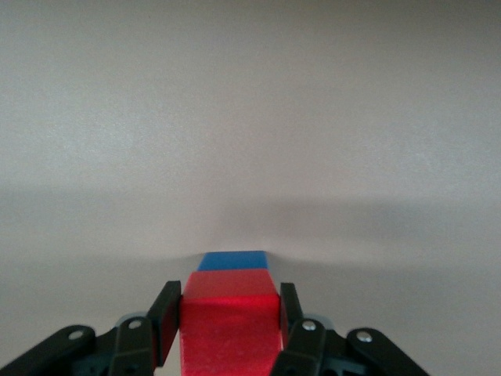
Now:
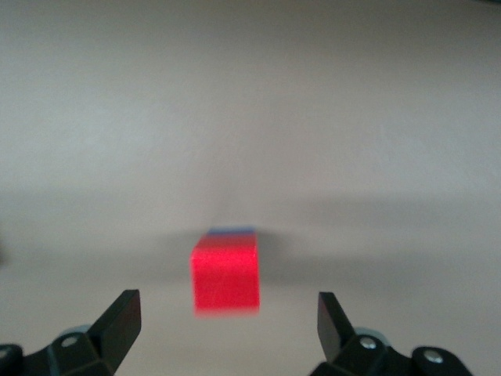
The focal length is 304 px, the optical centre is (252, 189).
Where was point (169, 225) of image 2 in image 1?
[152, 247]
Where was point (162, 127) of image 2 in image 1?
[146, 117]
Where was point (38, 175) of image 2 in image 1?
out of view
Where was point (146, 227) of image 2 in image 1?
[122, 250]
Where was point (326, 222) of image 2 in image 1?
[359, 246]
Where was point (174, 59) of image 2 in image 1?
[163, 29]
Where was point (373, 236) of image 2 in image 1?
[421, 265]
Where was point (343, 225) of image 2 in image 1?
[382, 251]
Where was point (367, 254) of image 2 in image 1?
[412, 290]
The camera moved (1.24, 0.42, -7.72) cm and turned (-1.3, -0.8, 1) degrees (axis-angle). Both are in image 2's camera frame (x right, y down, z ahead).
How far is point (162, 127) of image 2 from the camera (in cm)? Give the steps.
In image 1: (146, 117)
Lens distortion: small
With the camera's turn undone = (146, 117) rotated by (1.3, 0.8, -1) degrees = (149, 112)
Disparity in y = 112 - 127 = -15 px
Pixels from centre = 112 - 189 = -77 px
Depth = (focal length * move down - pixels from centre * move ahead) / disparity = (304 * 0.42 - (-77) * (-7.72)) / (-15) = (127.68 - 594.44) / (-15) = -466.76 / (-15) = 31.1 cm
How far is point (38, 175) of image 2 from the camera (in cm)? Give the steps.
In image 1: out of view, so can't triangulate
Depth ≈ 31.4 cm
